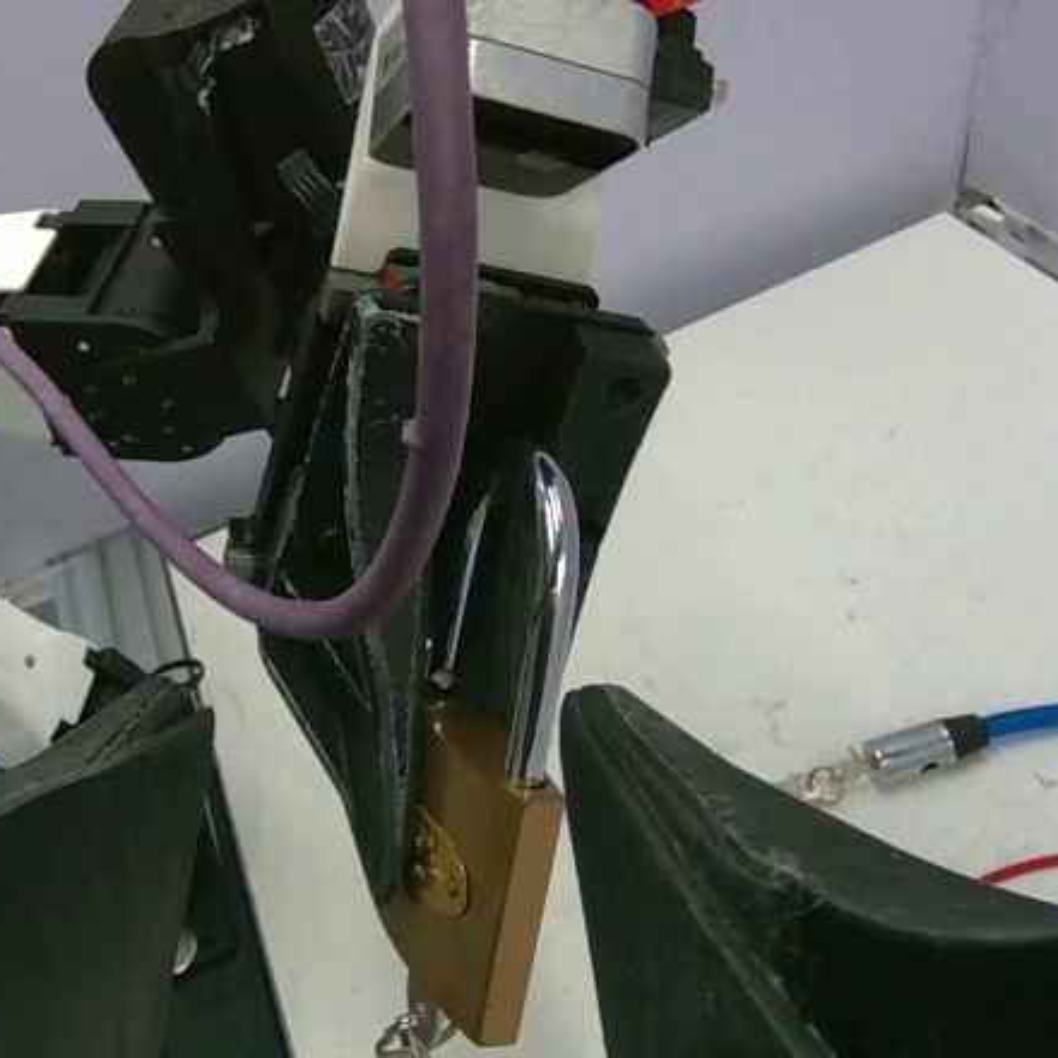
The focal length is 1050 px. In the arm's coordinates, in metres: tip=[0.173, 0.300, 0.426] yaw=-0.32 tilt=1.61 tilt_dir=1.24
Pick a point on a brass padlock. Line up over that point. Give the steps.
Brass padlock: at (462, 919)
Where the gripper would land: (471, 893)
Offset right in the picture ≈ -0.004 m
Offset up in the picture ≈ -0.001 m
Picture right, in the arm's axes = (cos(yaw), sin(yaw)) = (cos(-0.32), sin(-0.32)) = (0.949, -0.315)
Picture up, in the arm's axes = (-sin(yaw), cos(yaw)) = (0.315, 0.949)
Move = offset right · picture right + offset up · picture up = -0.004 · (0.949, -0.315) + (-0.001) · (0.315, 0.949) = (-0.004, 0.000) m
Target = tip + move = (0.173, 0.300) + (-0.004, 0.000) = (0.169, 0.300) m
Distance to move = √((-0.004)² + 0.000²) = 0.004 m
Already lined up (within 0.02 m)? 0.004 < 0.02, so yes
